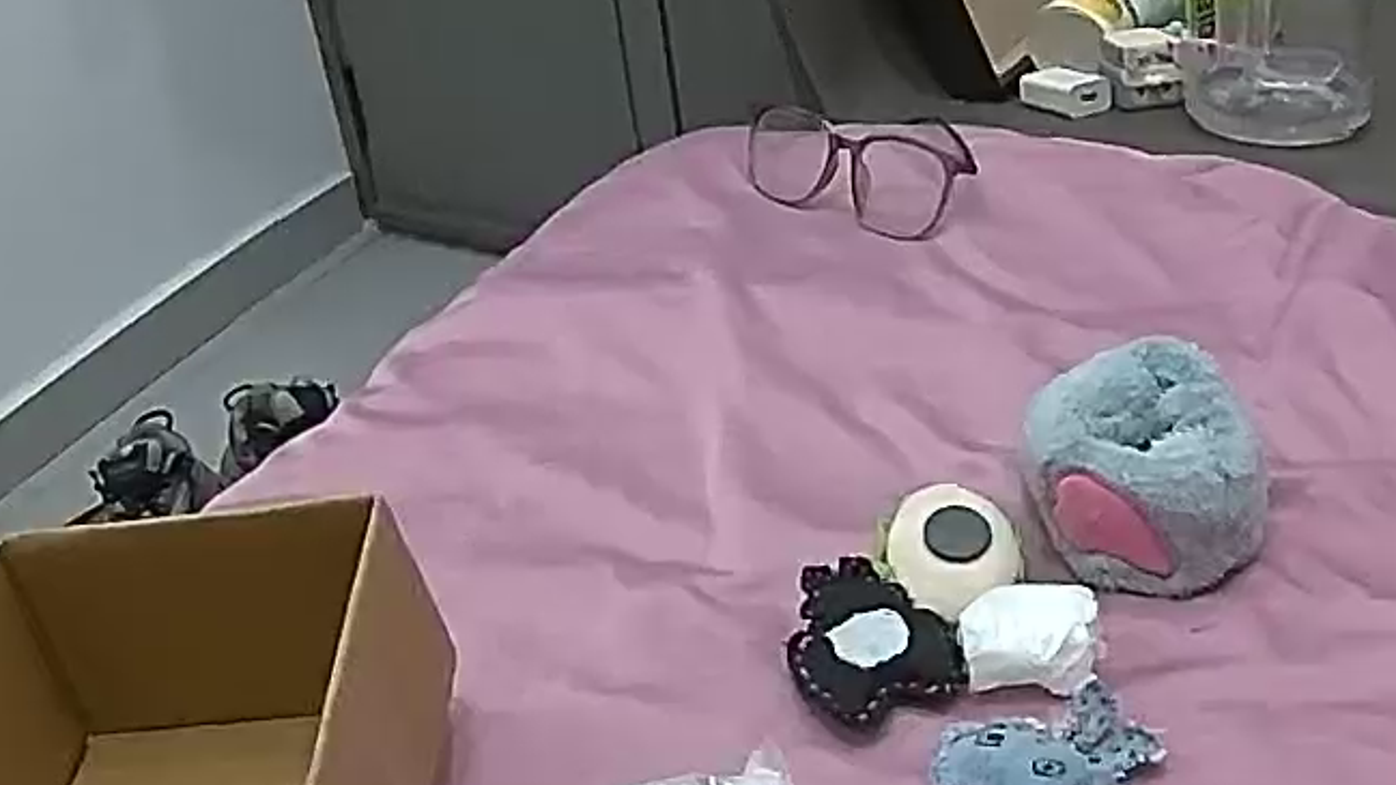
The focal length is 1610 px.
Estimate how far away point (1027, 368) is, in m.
0.67
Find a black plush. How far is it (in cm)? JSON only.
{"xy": [874, 648], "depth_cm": 53.8}
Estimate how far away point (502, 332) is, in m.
0.75
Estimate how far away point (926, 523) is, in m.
0.58
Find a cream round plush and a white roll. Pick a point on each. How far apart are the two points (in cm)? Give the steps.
Cream round plush: pixel (949, 540), depth ~ 57.2 cm
White roll: pixel (1031, 637), depth ~ 52.0 cm
Difference across the image ~ 4.0 cm
Depth difference = 57.2 - 52.0 = 5.2 cm
Total distance = sqrt(difference across the image**2 + depth difference**2) = sqrt(4.0**2 + 5.2**2) = 6.6 cm
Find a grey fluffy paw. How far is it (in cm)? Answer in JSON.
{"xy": [1143, 476], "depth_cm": 54.0}
